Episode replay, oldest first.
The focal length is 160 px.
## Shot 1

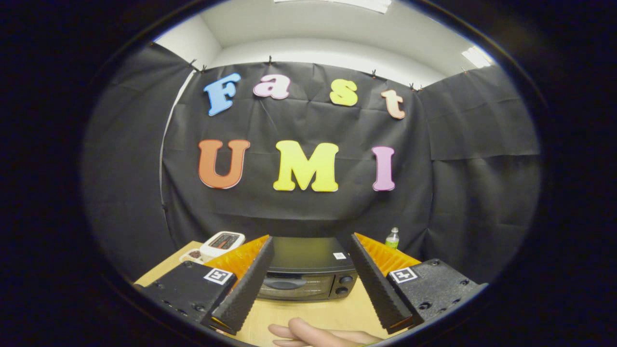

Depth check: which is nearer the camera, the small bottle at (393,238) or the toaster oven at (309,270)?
The toaster oven
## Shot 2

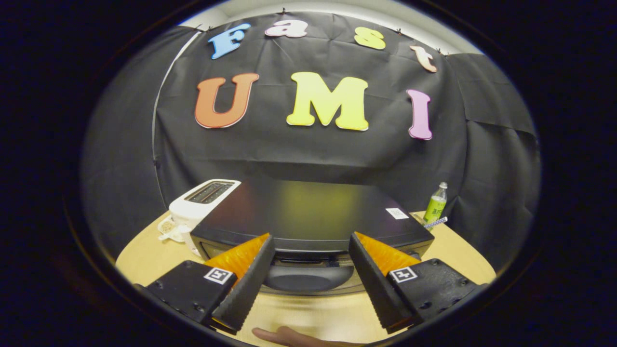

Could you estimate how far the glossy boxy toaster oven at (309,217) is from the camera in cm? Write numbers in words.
Twenty-one centimetres
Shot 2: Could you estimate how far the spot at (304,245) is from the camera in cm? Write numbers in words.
Sixteen centimetres
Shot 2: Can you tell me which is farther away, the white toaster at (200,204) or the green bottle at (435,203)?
The green bottle
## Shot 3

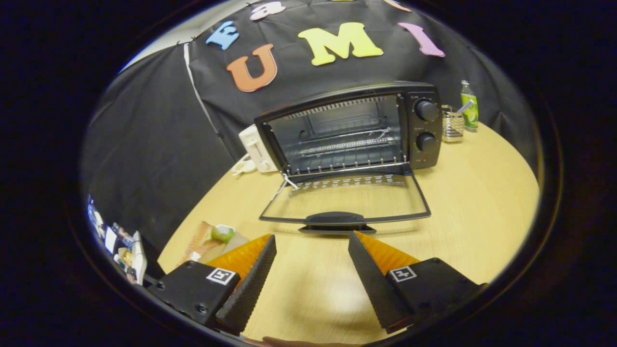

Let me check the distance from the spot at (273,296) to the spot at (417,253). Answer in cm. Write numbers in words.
Twenty centimetres
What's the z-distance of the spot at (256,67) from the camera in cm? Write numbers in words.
Fifty-seven centimetres
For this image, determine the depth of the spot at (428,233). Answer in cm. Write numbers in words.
Seventeen centimetres
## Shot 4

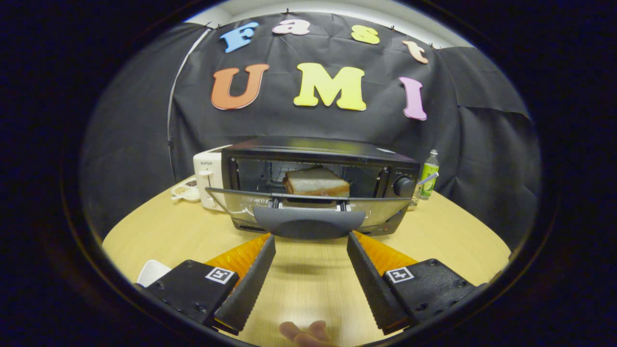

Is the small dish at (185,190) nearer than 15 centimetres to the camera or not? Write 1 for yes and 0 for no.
0
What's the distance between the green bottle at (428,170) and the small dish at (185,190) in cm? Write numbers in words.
Seventy-nine centimetres
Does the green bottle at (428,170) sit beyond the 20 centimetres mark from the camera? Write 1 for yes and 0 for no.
1
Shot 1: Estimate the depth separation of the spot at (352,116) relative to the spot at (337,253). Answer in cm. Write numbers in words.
Forty-nine centimetres
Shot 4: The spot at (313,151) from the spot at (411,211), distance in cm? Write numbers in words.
Thirty-six centimetres
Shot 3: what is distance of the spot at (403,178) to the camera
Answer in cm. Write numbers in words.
Twenty-seven centimetres
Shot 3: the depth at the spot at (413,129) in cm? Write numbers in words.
Twenty-one centimetres
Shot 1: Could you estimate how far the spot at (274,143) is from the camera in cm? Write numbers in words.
Eighty-one centimetres
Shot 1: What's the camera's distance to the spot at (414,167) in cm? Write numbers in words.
Eighty-six centimetres
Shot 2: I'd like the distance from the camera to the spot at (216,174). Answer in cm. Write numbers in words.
Fifty-eight centimetres
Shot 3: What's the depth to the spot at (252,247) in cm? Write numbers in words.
Twelve centimetres
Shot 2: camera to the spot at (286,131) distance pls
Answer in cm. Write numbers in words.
Fifty-seven centimetres
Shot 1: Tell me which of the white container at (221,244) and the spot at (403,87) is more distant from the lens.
The spot at (403,87)
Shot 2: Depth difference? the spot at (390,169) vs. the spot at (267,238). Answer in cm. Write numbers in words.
Forty-nine centimetres
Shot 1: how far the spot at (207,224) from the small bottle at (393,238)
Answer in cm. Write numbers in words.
Ninety centimetres
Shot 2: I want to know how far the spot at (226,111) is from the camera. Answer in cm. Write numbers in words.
Fifty-three centimetres
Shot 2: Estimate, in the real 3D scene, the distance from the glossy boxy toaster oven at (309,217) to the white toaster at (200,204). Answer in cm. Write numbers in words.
Twenty-three centimetres
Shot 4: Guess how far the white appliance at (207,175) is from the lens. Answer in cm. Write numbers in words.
Twenty-nine centimetres
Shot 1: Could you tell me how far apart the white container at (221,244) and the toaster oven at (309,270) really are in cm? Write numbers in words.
Thirty-three centimetres
